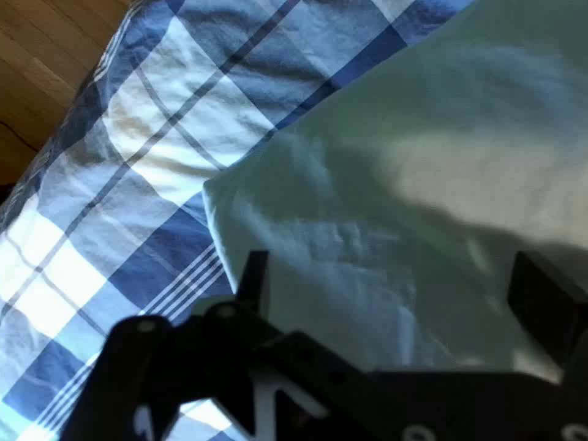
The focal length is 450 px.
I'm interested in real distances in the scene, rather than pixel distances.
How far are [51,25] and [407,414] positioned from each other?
4.270ft

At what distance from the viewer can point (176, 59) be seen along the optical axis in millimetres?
491

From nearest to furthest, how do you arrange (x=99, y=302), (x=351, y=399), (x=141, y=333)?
(x=351, y=399) → (x=141, y=333) → (x=99, y=302)

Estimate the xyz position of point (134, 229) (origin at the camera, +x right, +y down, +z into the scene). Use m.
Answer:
(-0.200, 0.011, 0.568)

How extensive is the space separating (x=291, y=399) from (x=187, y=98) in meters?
0.457

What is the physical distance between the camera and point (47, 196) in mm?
599

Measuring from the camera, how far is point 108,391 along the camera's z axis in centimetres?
8.8

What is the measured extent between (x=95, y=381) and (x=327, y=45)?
42.6 centimetres

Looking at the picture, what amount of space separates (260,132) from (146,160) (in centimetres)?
14.4

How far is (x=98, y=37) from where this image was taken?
1.109m

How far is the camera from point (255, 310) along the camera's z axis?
4.95 inches

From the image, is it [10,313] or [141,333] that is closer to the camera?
[141,333]

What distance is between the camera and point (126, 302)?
0.615m

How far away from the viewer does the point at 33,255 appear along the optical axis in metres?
0.628

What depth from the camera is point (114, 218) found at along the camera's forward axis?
56.7 cm

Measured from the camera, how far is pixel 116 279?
0.601 m

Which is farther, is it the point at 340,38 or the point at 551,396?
the point at 340,38

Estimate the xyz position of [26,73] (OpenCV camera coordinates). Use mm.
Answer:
(-685, -377, 1166)

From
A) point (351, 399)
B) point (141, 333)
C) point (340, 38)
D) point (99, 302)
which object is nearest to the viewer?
point (351, 399)

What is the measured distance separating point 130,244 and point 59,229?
104mm

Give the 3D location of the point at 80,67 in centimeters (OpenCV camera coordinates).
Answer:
(-53.8, -38.6, 114.8)

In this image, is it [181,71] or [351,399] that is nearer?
[351,399]
